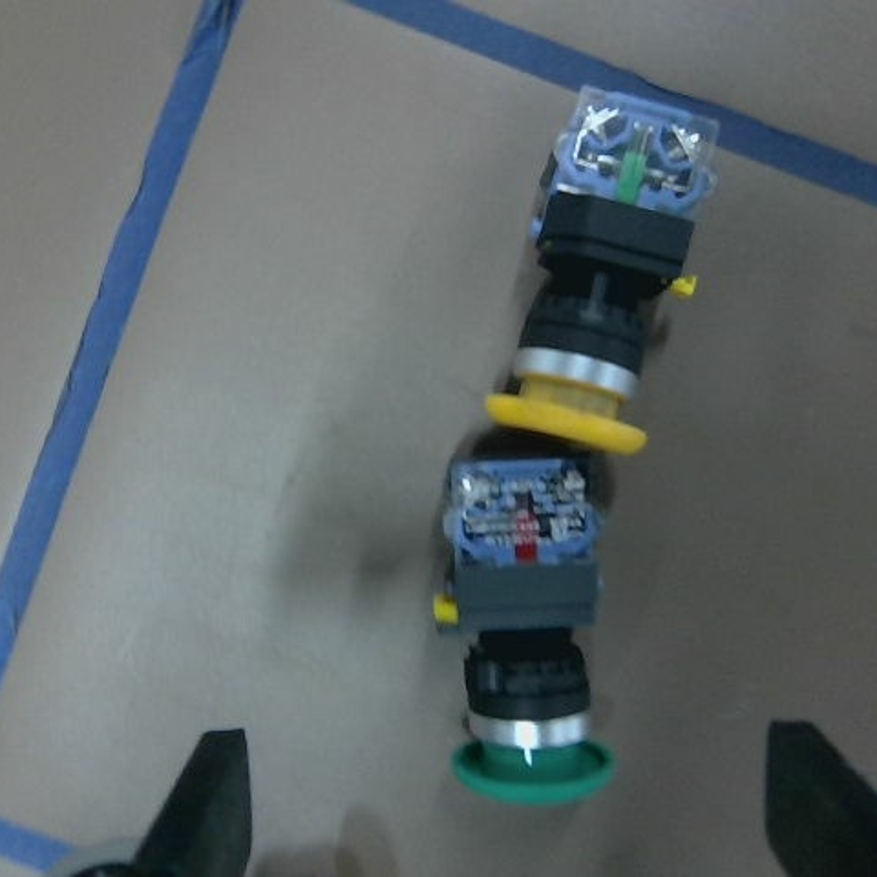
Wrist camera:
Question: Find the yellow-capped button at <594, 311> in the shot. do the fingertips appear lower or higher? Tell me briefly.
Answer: In the shot, the fingertips appear lower than the yellow-capped button at <594, 311>.

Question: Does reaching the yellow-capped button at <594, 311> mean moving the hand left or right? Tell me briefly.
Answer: Confirmed: right.

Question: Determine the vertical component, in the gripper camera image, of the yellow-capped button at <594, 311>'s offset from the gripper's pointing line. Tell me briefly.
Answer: About 83 millimeters up.

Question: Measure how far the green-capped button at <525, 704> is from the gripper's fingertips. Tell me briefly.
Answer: About 32 millimeters straight-line.

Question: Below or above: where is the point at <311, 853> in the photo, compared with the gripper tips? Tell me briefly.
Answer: The point at <311, 853> appears below the gripper tips in the photo.

